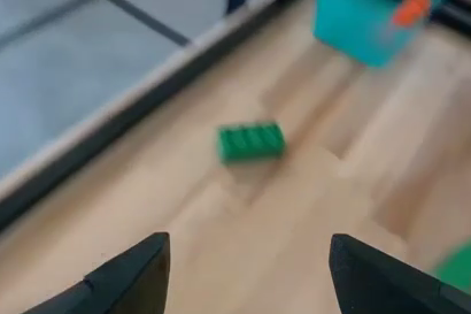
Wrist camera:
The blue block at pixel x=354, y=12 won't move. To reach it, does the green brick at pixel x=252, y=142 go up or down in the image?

Up

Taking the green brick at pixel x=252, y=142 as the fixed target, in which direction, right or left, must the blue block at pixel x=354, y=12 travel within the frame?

Left

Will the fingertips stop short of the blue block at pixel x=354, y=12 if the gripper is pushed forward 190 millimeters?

Yes

